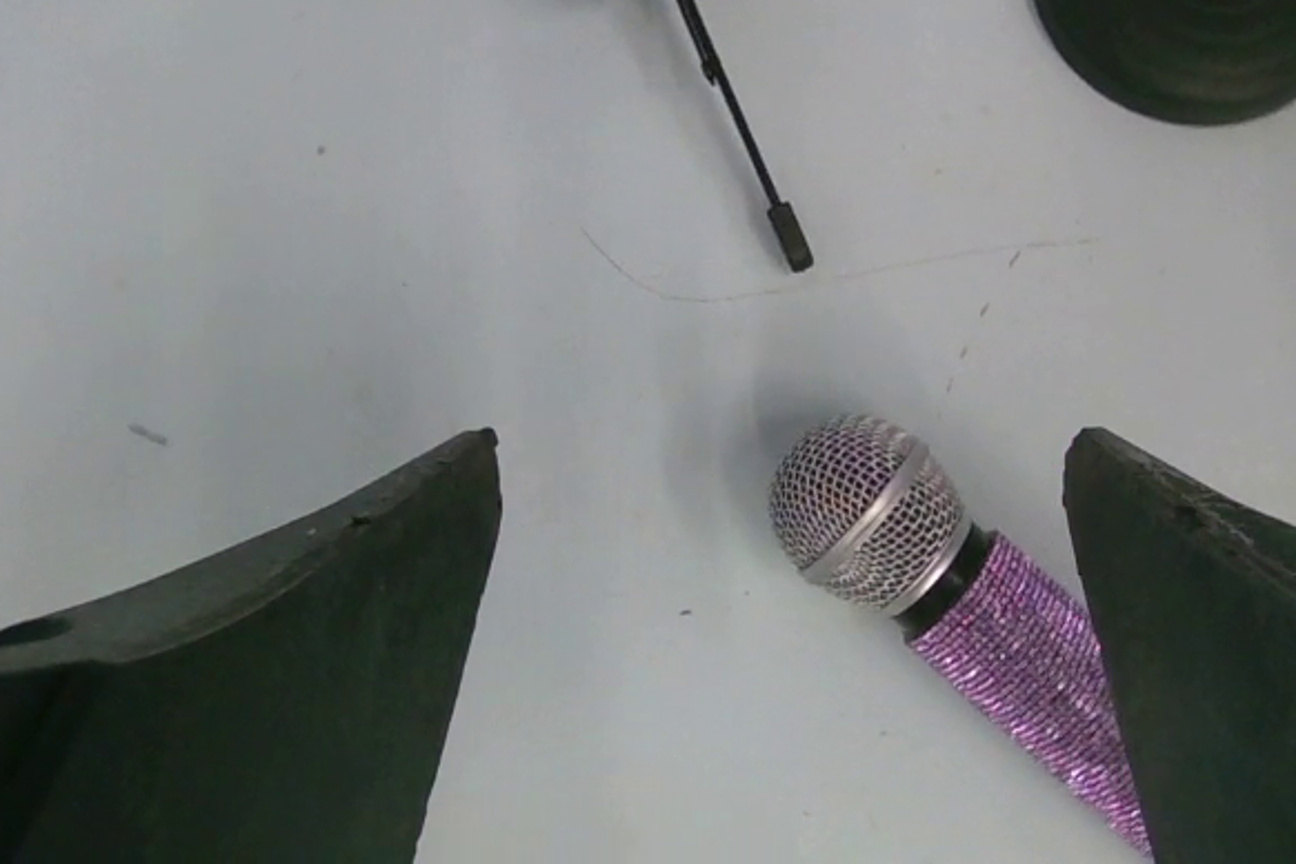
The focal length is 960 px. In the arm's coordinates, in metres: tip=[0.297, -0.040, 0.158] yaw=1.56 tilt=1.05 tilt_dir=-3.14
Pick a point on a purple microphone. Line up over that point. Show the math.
Purple microphone: at (879, 536)
Where the gripper would land: (795, 476)
Gap right in the image ≈ 0.021 m
Gap up in the image ≈ -0.016 m
Image right, in the arm's axes = (cos(yaw), sin(yaw)) = (cos(1.56), sin(1.56)) = (0.011, 1.000)
Image up, in the arm's axes = (-sin(yaw), cos(yaw)) = (-1.000, 0.011)
Move = gap right × image right + gap up × image up = 0.021 × (0.011, 1.000) + (-0.016) × (-1.000, 0.011) = (0.016, 0.021) m
New position = tip + move = (0.297, -0.040) + (0.016, 0.021) = (0.313, -0.019) m
Distance to move = √(0.016² + 0.021²) = 0.026 m
Lined up already (within 0.02 m)? 0.026 ≥ 0.02, so no
